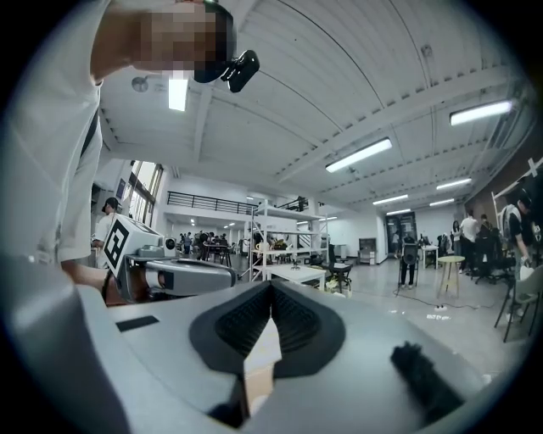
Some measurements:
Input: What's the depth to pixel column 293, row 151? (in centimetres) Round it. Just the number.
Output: 241
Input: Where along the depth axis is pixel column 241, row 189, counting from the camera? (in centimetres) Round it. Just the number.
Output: 835
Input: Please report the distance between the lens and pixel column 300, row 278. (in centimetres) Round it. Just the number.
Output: 160
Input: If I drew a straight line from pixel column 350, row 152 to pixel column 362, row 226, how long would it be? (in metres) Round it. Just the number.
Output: 4.37
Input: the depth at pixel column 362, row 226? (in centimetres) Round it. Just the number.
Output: 524
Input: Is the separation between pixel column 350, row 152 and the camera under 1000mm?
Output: Nope
